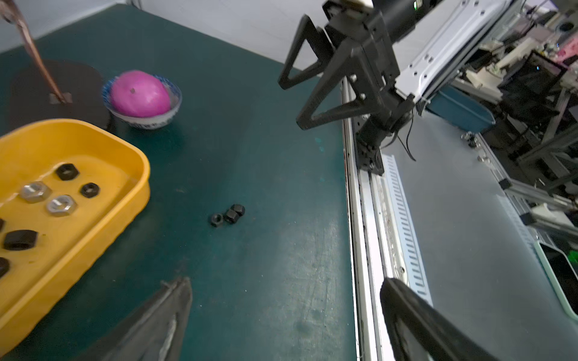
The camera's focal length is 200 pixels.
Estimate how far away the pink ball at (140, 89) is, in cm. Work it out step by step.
Physical size ≈ 7.5 cm
Opposite edges: (140, 71), (140, 117)
Size in pixels = 117 − 71 = 46 px
Depth = focal length × physical size / size in pixels = 200 × 7.5 / 46 = 32.6 cm
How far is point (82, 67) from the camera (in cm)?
39.3
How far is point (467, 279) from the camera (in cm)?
38.5
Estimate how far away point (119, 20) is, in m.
0.538
